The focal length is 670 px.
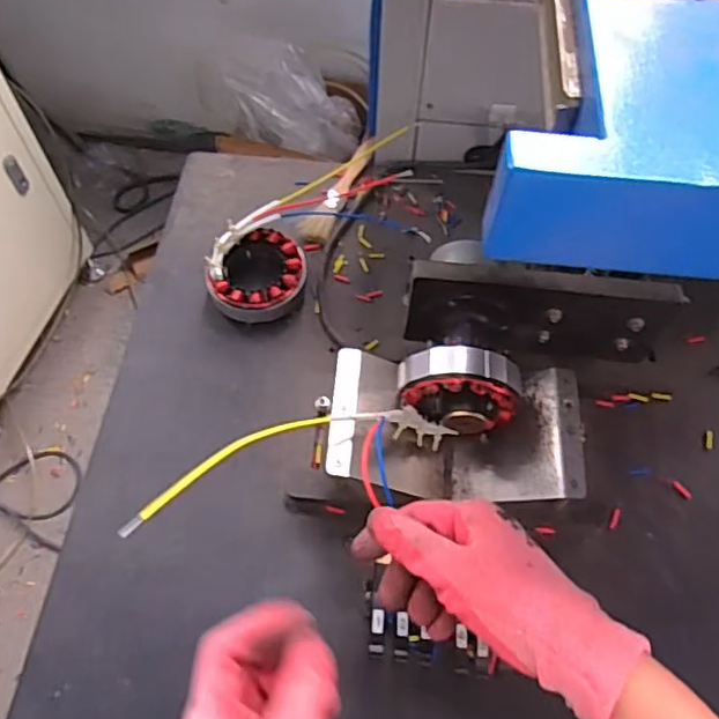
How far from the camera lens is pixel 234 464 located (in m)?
0.532

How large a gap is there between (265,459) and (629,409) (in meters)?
0.305

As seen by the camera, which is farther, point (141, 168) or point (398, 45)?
point (141, 168)

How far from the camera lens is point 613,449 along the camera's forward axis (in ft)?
1.825

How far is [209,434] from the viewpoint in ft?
1.825

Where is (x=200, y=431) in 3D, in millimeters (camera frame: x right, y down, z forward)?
(-131, 58, 555)

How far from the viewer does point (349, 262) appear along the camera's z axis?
63.7 cm

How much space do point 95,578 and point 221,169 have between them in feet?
1.331

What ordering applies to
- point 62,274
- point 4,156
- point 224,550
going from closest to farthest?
point 224,550 → point 4,156 → point 62,274

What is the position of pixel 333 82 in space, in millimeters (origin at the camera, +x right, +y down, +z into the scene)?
(-53, -558, 1304)

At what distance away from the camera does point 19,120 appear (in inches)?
45.44

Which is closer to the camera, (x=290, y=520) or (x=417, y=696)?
(x=417, y=696)

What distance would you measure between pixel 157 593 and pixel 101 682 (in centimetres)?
6.5

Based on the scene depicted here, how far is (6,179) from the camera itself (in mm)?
1171

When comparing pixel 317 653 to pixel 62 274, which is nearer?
pixel 317 653

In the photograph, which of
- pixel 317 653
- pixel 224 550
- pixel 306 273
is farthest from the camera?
pixel 306 273

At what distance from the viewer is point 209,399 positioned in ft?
1.875

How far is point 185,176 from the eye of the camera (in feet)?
2.239

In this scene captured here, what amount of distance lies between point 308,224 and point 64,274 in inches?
37.47

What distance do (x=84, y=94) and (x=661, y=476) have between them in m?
1.695

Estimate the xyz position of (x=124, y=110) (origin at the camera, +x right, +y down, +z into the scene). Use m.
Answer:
(-0.629, -0.667, 1.730)

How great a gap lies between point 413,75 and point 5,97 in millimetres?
861

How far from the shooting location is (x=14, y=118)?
1144 mm
